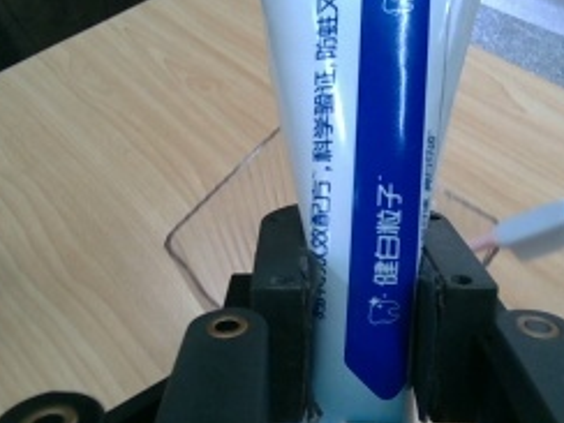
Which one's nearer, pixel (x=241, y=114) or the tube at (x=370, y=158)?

The tube at (x=370, y=158) is closer to the camera.

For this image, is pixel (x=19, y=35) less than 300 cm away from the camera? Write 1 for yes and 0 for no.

1

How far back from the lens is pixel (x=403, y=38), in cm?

Depth: 7.1 cm.

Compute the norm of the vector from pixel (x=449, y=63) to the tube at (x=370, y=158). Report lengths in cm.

approx 1.9 cm

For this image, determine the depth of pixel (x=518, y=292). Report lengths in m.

Pixel (x=518, y=292) sits about 0.294 m away.

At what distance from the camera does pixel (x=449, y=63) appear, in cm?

Depth: 7.6 cm.

